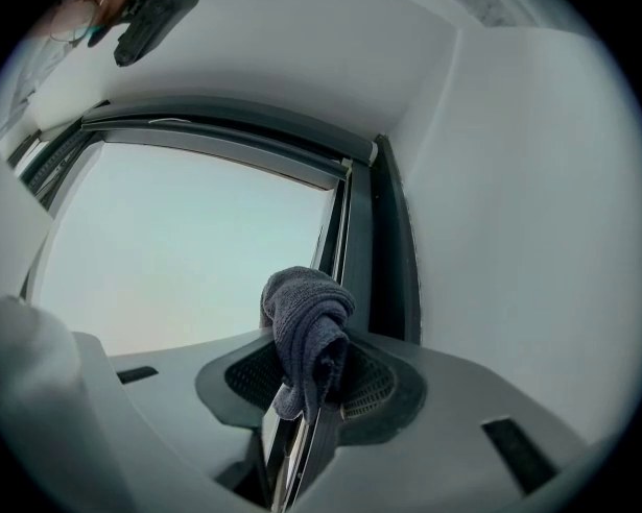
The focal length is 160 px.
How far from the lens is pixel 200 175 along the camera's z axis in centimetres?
25.2

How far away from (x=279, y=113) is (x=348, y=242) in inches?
9.31

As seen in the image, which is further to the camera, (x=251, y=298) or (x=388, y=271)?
(x=251, y=298)

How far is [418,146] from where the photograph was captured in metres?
0.17

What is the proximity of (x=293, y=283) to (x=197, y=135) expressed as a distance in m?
0.30

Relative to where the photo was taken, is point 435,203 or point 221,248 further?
point 221,248

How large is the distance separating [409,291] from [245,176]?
33.8 centimetres

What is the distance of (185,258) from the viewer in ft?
0.70

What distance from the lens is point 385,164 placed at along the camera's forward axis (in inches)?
8.48

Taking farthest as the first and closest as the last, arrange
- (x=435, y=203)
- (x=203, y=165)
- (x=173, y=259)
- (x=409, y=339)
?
(x=203, y=165)
(x=173, y=259)
(x=435, y=203)
(x=409, y=339)

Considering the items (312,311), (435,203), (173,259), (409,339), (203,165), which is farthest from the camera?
(203,165)

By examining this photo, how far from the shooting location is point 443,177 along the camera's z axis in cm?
12.5

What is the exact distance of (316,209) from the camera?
0.31 metres

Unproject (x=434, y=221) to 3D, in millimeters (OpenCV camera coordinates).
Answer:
(108, -33, 129)

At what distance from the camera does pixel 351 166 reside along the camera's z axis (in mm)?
230

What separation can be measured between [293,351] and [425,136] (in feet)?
0.91

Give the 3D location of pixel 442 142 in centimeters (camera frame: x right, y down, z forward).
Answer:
(13.8, -12.8, 12.9)

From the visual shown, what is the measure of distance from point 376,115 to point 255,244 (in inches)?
13.54

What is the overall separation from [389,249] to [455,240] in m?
0.06

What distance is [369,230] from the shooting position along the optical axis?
17.3 centimetres

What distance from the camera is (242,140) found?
0.636ft

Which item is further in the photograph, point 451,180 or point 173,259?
point 173,259

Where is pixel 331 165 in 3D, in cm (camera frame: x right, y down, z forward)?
(1.7, -14.1, 22.2)
